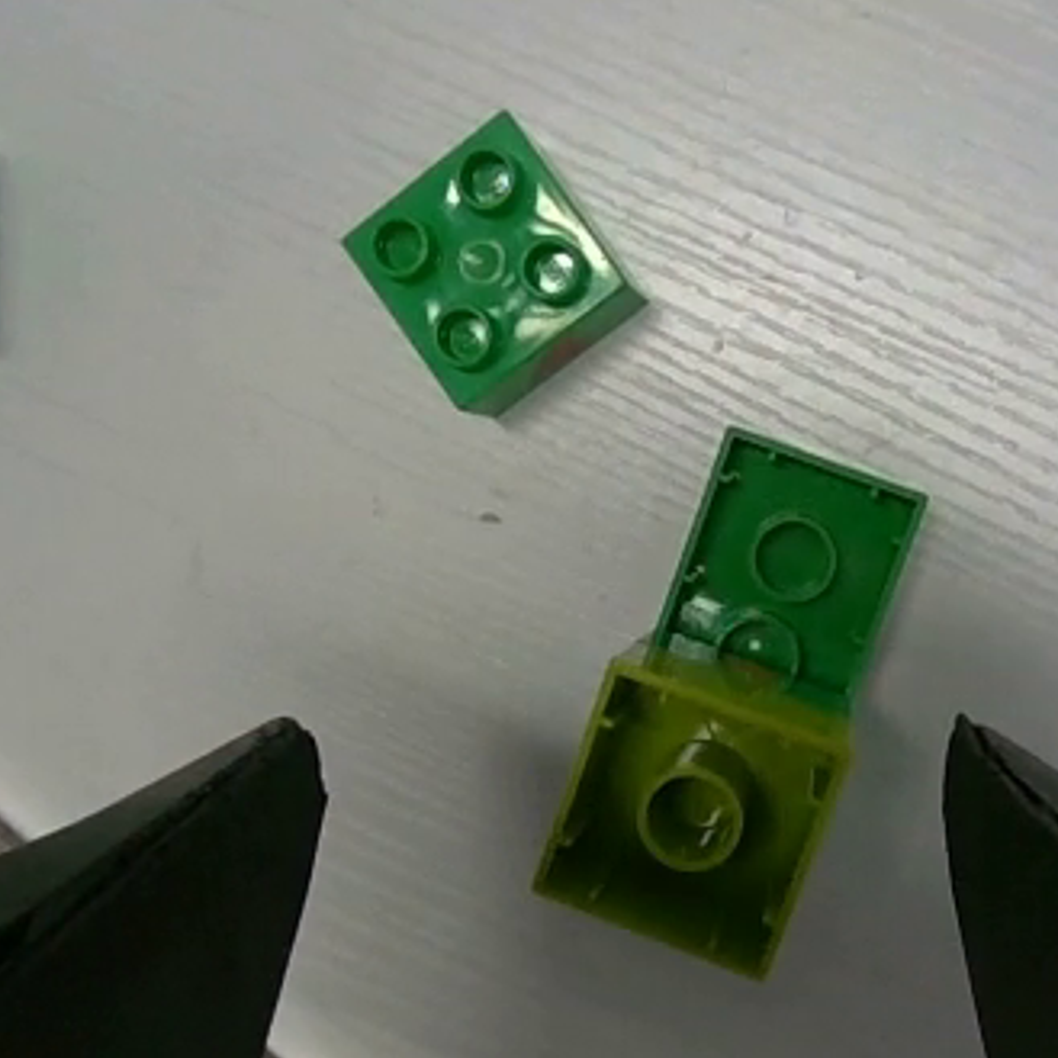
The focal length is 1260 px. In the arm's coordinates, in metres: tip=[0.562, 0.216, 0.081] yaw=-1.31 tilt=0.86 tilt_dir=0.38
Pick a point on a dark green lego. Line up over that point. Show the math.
Dark green lego: pixel (705, 773)
Where the gripper would land: (642, 742)
Offset right in the image ≈ 0.008 m
Offset up in the image ≈ -0.003 m
Image right, in the arm's axes = (cos(yaw), sin(yaw)) = (cos(-1.31), sin(-1.31)) = (0.258, -0.966)
Image up, in the arm's axes = (-sin(yaw), cos(yaw)) = (0.966, 0.258)
Move = offset right * image right + offset up * image up = 0.008 * (0.258, -0.966) + (-0.003) * (0.966, 0.258) = (-0.001, -0.009) m
New position = tip + move = (0.562, 0.216) + (-0.001, -0.009) = (0.561, 0.207) m
Length of the move = sqrt((-0.001)^2 + (-0.009)^2) = 0.009 m
Lined up to begin with (within 0.02 m)? 0.009 < 0.02, so yes
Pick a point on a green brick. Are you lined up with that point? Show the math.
Green brick: pixel (483, 258)
Where the gripper would land: (642, 742)
Offset right in the image ≈ -0.028 m
Offset up in the image ≈ 0.066 m
Image right, in the arm's axes = (cos(yaw), sin(yaw)) = (cos(-1.31), sin(-1.31)) = (0.258, -0.966)
Image up, in the arm's axes = (-sin(yaw), cos(yaw)) = (0.966, 0.258)
Move = offset right * image right + offset up * image up = -0.028 * (0.258, -0.966) + 0.066 * (0.966, 0.258) = (0.057, 0.044) m
New position = tip + move = (0.562, 0.216) + (0.057, 0.044) = (0.619, 0.260) m
Length of the move = sqrt(0.057^2 + 0.044^2) = 0.072 m
Lined up (within 0.02 m)? 0.072 >= 0.02, so no
